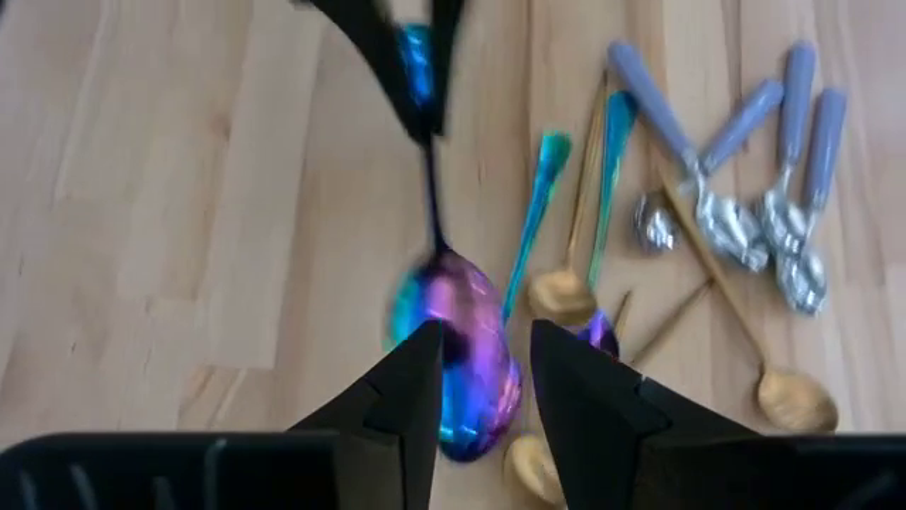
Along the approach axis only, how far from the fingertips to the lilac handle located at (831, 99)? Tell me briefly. 23.1 cm from the fingertips.
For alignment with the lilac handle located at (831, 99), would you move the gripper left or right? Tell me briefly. Confirmed: right.
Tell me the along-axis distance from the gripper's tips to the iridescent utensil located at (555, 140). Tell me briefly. 20.3 cm forward.
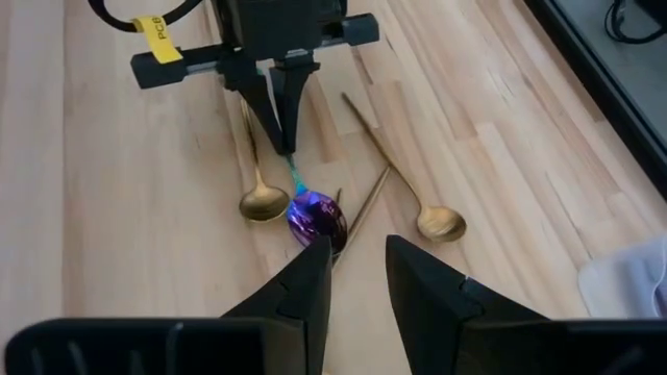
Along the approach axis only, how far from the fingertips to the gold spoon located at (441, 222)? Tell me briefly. 15.7 cm from the fingertips.
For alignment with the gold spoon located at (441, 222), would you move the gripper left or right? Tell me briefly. Confirmed: right.
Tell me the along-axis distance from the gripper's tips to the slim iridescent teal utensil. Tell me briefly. 13.4 cm forward.
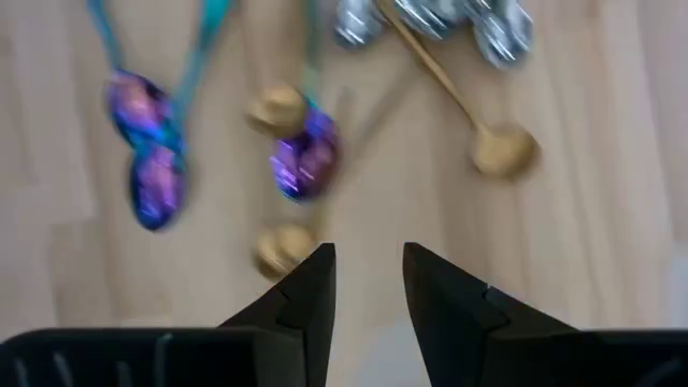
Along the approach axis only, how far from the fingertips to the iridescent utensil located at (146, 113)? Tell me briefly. 14.8 cm from the fingertips.
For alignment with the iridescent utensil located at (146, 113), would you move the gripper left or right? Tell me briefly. Confirmed: left.
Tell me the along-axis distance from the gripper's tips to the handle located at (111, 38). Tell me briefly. 18.9 cm forward.
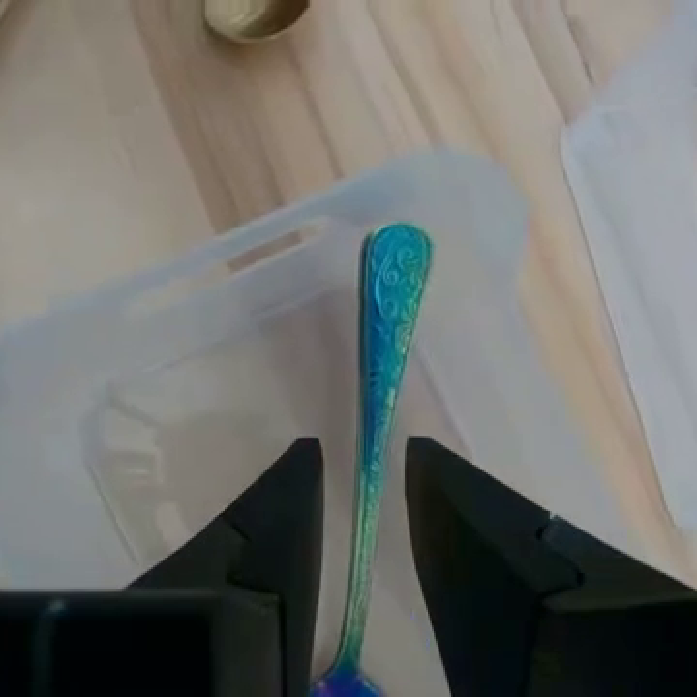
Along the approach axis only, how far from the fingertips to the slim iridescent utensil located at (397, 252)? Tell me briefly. 8.3 cm from the fingertips.
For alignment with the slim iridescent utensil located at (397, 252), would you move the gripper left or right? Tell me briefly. Confirmed: right.
